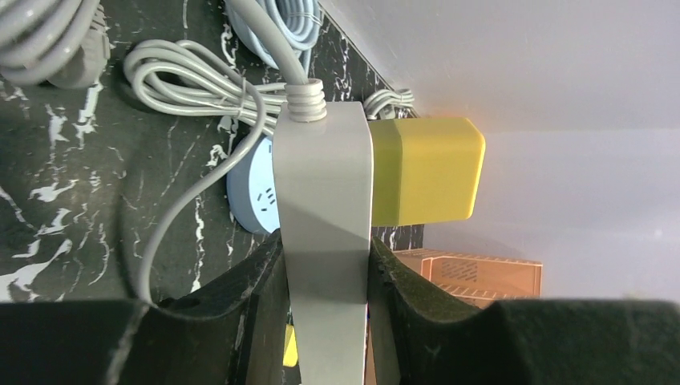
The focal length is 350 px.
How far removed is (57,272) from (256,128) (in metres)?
0.16

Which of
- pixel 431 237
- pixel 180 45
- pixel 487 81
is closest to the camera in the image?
pixel 180 45

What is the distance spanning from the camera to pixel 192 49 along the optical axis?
0.28 metres

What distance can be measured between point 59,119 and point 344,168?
7.94 inches

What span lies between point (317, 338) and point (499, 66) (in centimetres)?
61.3

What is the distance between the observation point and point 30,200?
197mm

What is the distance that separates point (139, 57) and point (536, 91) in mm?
693

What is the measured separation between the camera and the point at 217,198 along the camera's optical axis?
0.32 m

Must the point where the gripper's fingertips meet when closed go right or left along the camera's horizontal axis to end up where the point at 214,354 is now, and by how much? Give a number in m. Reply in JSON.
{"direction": "left", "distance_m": 0.016}

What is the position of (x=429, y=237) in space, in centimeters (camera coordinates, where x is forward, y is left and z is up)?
(96.3, -26.6, -11.6)

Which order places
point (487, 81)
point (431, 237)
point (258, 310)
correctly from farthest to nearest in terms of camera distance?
point (431, 237) → point (487, 81) → point (258, 310)

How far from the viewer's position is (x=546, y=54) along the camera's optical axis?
547 mm

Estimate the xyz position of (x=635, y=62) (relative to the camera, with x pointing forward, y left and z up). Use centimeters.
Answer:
(53.8, -47.4, 21.0)

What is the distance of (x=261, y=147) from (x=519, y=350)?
0.31 meters

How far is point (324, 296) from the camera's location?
0.437 ft

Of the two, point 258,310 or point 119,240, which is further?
point 119,240

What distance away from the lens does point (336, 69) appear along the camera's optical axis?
49.7cm

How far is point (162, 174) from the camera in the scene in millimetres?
268

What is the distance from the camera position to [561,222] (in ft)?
2.70

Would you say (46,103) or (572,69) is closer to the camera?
(46,103)

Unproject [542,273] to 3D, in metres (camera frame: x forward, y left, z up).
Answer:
(0.826, -0.502, -0.187)

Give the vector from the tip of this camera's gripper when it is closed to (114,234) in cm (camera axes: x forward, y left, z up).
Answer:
(8.9, 15.0, -0.9)

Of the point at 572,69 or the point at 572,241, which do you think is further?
the point at 572,241

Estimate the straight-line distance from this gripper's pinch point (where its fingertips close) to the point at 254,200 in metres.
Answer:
0.18

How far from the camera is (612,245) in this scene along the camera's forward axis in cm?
77.1

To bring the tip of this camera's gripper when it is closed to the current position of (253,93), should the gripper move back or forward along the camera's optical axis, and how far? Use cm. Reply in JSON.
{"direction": "forward", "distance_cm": 12.9}
